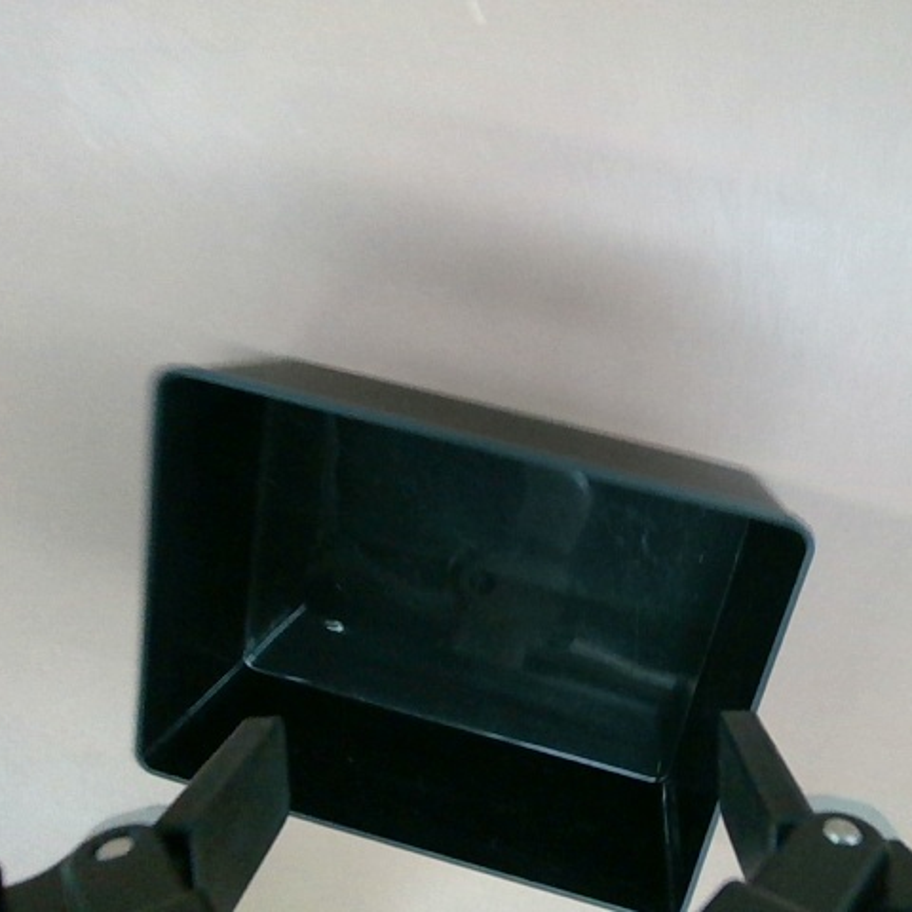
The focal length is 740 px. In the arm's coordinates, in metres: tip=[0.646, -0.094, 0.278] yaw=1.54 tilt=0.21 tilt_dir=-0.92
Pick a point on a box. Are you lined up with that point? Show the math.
Box: pixel (498, 616)
Going straight down, the gripper lands at: (605, 448)
Offset right in the picture ≈ -0.069 m
Offset up in the picture ≈ -0.118 m
Picture right, in the arm's axes = (cos(yaw), sin(yaw)) = (cos(1.54), sin(1.54)) = (0.031, 1.000)
Picture up, in the arm's axes = (-sin(yaw), cos(yaw)) = (-1.000, 0.031)
Move = offset right * picture right + offset up * picture up = -0.069 * (0.031, 1.000) + (-0.118) * (-1.000, 0.031) = (0.116, -0.073) m
New position = tip + move = (0.646, -0.094) + (0.116, -0.073) = (0.762, -0.167) m
Length of the move = sqrt(0.116^2 + (-0.073)^2) = 0.137 m
Lined up (within 0.02 m)? 0.137 >= 0.02, so no
